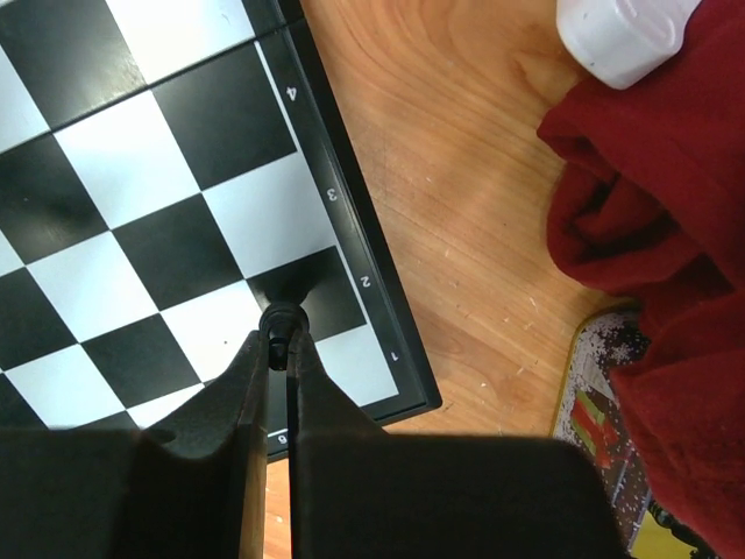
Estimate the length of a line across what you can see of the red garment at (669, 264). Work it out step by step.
Physical size ≈ 11.0 cm
Opposite edges: (669, 63), (669, 509)
Size in the image = 509 - 63 = 446 px
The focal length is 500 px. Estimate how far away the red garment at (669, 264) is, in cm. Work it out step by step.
Depth = focal length × physical size / size in the image = 500 × 11.0 / 446 = 12.3 cm
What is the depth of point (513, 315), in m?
0.190
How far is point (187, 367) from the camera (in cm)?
17.7
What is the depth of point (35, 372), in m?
0.177
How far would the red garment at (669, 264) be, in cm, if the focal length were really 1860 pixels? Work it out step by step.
Depth = focal length × physical size / size in the image = 1860 × 11.0 / 446 = 45.9 cm
